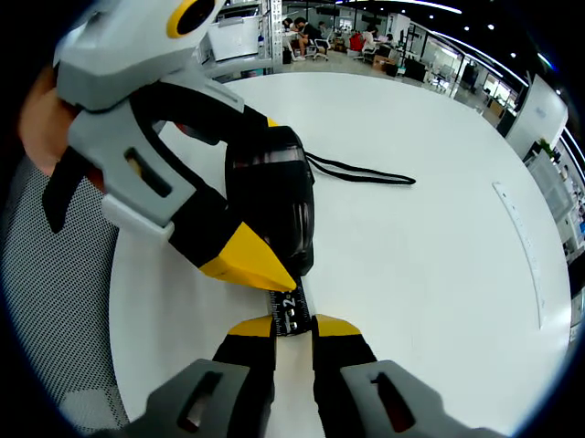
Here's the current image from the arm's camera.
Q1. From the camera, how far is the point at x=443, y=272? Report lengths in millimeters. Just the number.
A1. 137

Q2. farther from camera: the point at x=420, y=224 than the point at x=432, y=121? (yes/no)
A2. No

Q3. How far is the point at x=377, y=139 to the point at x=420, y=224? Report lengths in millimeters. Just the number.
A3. 136

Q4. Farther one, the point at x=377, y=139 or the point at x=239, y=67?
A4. point at x=239, y=67

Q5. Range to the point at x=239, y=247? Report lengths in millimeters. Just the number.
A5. 74

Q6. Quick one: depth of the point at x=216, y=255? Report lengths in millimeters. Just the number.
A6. 68

